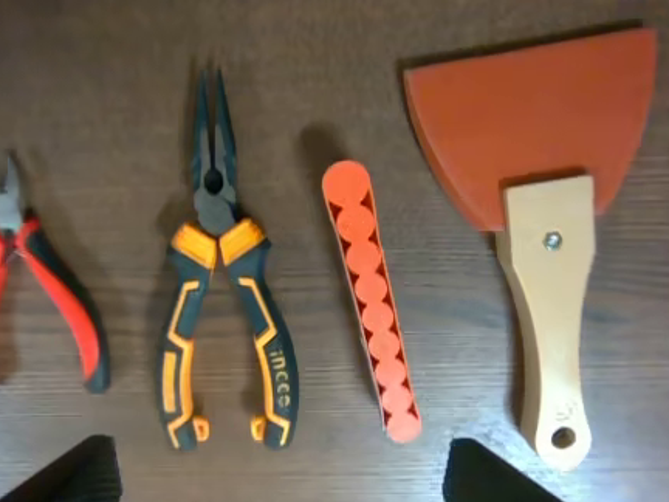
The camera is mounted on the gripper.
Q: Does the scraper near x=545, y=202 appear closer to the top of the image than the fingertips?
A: Yes.
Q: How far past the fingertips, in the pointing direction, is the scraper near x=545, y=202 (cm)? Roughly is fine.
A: Estimated 12 centimetres.
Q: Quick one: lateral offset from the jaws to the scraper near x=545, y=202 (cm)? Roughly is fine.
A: Maybe 11 centimetres right.
